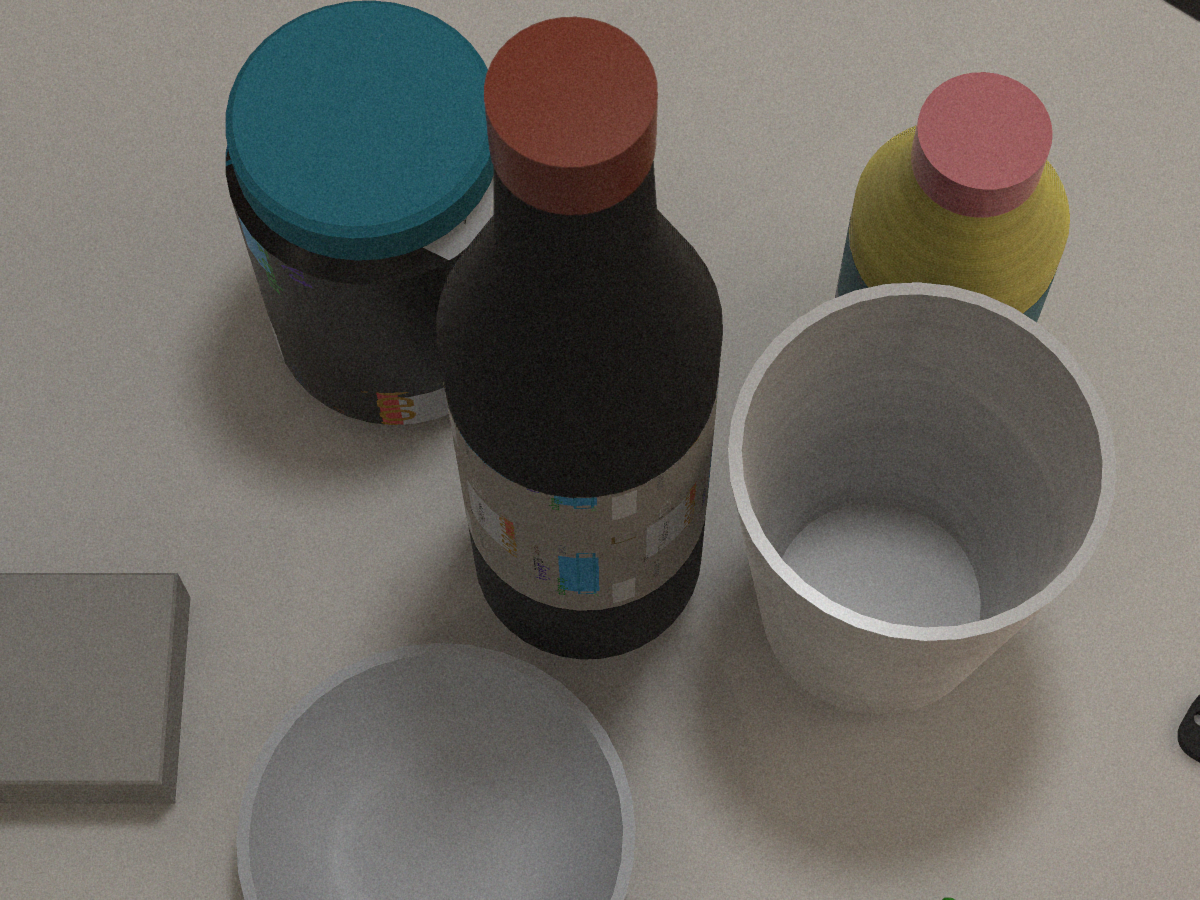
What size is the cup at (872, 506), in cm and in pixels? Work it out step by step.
True span ≈ 9.5 cm
Opposite edges: (759, 608), (1057, 340)
Span in the image = √((1057 - 759)² + (608 - 340)²) = 401 px
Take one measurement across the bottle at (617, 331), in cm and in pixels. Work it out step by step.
True span ≈ 5.9 cm
Opposite edges: (440, 361), (721, 315)
Span in the image = √((721 - 440)² + (361 - 315)²) = 285 px
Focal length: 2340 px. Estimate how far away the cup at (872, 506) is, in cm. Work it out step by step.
Depth = focal length · true span / span in the image = 2340 · 9.5 / 401 = 55.4 cm
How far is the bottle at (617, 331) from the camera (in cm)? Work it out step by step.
Depth = focal length · true span / span in the image = 2340 · 5.9 / 285 = 48.4 cm
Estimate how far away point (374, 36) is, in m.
0.549
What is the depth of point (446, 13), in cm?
68.0
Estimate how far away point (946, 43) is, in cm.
67.5
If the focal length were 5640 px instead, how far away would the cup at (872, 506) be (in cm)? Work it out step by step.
Depth = focal length · true span / span in the image = 5640 · 9.5 / 401 = 133.6 cm
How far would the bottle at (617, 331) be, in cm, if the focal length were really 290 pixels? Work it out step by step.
Depth = focal length · true span / span in the image = 290 · 5.9 / 285 = 6.0 cm
